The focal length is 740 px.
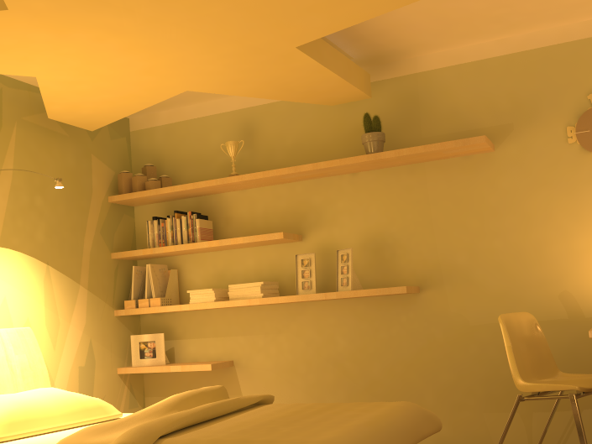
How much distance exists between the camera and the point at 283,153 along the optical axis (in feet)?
16.5

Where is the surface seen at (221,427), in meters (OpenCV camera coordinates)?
(-0.30, 0.82, 2.94)

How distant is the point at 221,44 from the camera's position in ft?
11.7

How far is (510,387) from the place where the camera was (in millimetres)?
4305

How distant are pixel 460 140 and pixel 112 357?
107 inches

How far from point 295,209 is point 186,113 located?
1.12 meters

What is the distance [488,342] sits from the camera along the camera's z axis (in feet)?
14.4

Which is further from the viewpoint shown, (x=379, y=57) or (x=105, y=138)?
(x=105, y=138)

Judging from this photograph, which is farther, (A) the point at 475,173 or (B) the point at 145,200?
(B) the point at 145,200

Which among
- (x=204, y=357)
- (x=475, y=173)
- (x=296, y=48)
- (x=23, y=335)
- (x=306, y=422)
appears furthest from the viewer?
(x=204, y=357)

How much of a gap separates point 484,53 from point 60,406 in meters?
3.13

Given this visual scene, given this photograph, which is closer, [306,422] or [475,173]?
[306,422]

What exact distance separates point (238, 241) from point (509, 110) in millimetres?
1833

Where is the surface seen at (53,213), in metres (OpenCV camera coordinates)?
(-1.54, -0.05, 4.69)

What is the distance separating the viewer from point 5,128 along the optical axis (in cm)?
441

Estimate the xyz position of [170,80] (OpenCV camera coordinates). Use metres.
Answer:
(-0.68, -0.76, 4.03)

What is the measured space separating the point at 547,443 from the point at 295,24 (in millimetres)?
2695

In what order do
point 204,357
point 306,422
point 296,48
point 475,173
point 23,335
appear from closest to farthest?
point 306,422 < point 296,48 < point 23,335 < point 475,173 < point 204,357

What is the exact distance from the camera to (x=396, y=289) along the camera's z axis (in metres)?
4.32

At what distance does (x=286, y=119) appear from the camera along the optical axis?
504 centimetres

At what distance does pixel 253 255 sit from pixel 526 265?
178 cm

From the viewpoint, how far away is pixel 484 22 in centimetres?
422

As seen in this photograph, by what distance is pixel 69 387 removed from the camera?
4.62 meters
